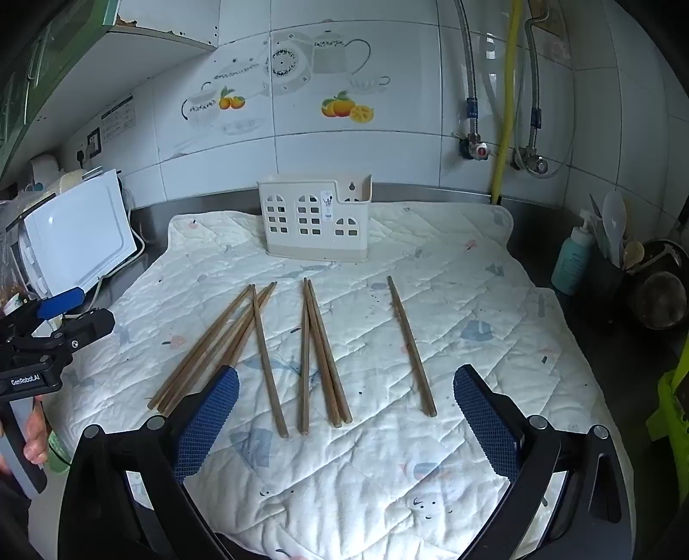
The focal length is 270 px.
Q: Please report the distance between the lens and the spot at pixel [239, 376]. Give it in centimetres.
A: Estimated at 25.5 centimeters.
Q: From this vantage point, how far off is the spot at pixel [440, 470] (centimetres)?
A: Close to 16.7 centimeters.
Q: Please tell me the depth of the spot at pixel [244, 128] as seen from the camera. Give it in centimetres.
A: That's 44.7 centimeters.
Q: which one is more distant the spot at pixel [177, 284] or the spot at pixel [225, 208]
A: The spot at pixel [225, 208] is farther.
Q: I'm wondering how far the spot at pixel [244, 128] is from the spot at pixel [440, 470]. Give it in centimetres.
A: Estimated: 62.7 centimeters.
Q: How far would I have to move to get from the spot at pixel [177, 284] to the spot at pixel [444, 77] in a straight line (centimetres)?
A: Roughly 62.9 centimeters in a straight line.
Q: Estimate the distance between the camera and the spot at pixel [444, 77]. Give it in centimetres.
A: Close to 34.8 centimeters.
